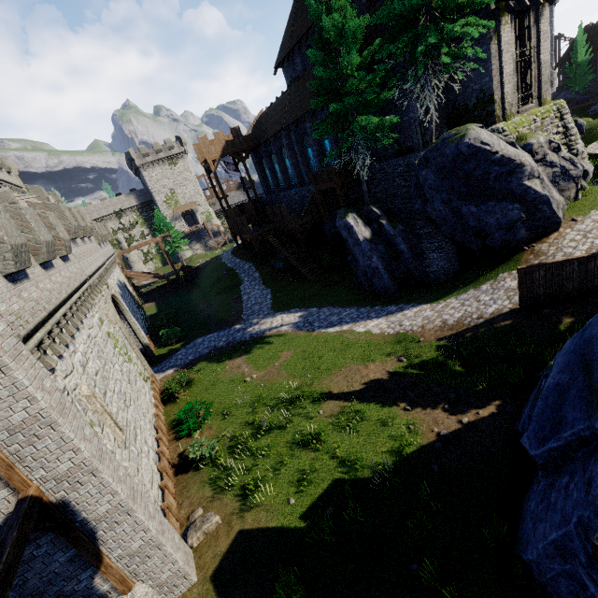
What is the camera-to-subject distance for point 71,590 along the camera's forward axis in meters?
7.10

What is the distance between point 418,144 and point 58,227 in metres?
20.0

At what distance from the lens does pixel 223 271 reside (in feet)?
119

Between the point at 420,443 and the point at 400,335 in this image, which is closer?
the point at 420,443

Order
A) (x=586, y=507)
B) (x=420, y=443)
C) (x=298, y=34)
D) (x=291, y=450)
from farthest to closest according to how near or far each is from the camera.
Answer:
1. (x=298, y=34)
2. (x=291, y=450)
3. (x=420, y=443)
4. (x=586, y=507)

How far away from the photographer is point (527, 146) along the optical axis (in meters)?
16.5

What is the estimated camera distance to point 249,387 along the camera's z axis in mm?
16734

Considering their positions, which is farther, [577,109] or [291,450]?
[577,109]

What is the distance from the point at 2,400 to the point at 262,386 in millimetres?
11633

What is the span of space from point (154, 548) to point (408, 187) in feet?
71.9

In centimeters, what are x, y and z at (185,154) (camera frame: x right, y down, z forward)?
(-2372, -3016, 6247)

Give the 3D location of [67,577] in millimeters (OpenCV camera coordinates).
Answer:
(-5414, 6530, 7000)

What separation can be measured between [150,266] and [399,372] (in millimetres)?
65177

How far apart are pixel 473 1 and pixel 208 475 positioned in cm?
2221

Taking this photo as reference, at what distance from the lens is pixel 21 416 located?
5.98 metres

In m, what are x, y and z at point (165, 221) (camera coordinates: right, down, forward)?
(-21.08, -12.21, 47.34)

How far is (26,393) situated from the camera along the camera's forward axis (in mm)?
5945

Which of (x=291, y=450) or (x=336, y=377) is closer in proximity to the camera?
(x=291, y=450)

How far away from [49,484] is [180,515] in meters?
5.91

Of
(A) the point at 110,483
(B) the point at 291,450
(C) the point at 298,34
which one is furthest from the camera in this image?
(C) the point at 298,34

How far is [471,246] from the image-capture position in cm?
1766

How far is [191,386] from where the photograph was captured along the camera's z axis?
18.9 m

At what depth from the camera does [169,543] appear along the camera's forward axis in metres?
8.25
